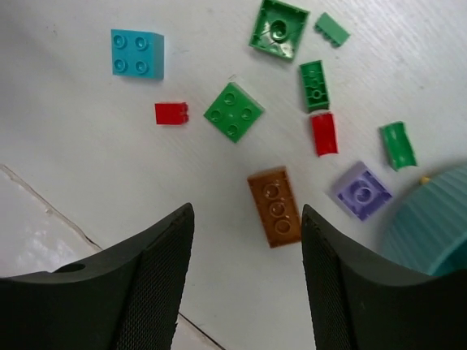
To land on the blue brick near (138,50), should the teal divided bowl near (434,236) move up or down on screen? up
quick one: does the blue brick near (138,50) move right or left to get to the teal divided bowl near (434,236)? right
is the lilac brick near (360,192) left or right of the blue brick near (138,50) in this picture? right
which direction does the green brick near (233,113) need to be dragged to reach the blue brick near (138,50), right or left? left
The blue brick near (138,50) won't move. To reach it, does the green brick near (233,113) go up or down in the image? up
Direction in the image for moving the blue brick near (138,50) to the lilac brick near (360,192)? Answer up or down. down
